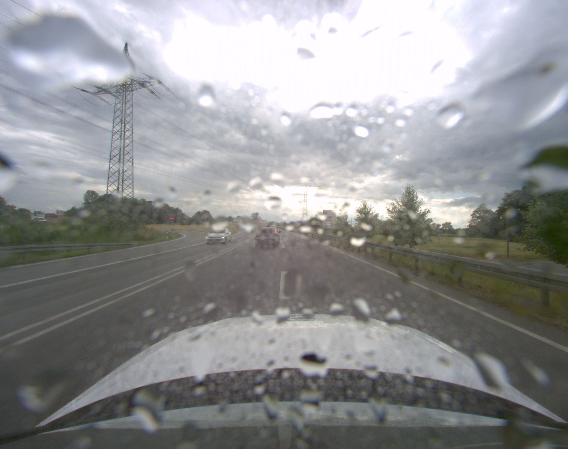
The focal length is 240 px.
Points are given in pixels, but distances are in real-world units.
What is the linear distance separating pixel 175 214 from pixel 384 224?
33.7 meters

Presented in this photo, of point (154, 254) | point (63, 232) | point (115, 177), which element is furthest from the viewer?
point (115, 177)

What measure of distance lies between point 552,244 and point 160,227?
42.6 metres

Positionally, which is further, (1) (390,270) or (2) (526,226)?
(2) (526,226)

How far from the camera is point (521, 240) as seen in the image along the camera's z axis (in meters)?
8.08

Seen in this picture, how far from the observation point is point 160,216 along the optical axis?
1526 inches

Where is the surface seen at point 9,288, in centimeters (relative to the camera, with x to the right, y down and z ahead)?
(-728, 167, 656)

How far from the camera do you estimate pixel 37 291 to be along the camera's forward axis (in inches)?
240

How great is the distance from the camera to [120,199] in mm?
42381

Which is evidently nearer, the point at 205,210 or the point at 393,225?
the point at 393,225

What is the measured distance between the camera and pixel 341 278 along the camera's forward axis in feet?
22.4

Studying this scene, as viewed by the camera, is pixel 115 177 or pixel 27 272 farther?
pixel 115 177

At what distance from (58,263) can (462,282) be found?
1630cm

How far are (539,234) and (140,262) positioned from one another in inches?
627

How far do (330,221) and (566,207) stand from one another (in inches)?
870

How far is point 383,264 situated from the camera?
897 centimetres

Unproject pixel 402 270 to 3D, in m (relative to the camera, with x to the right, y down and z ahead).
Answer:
(4.00, 1.53, 7.83)

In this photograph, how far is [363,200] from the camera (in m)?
28.1

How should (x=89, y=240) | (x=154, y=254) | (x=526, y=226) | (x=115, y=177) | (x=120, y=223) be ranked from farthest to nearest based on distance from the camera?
(x=120, y=223) > (x=115, y=177) > (x=89, y=240) > (x=154, y=254) > (x=526, y=226)

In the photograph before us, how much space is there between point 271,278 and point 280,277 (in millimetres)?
292

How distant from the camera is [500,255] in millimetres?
26815

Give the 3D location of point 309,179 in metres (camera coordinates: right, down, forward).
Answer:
(3.14, -5.41, 28.85)

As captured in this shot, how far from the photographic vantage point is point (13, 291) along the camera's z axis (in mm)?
6062
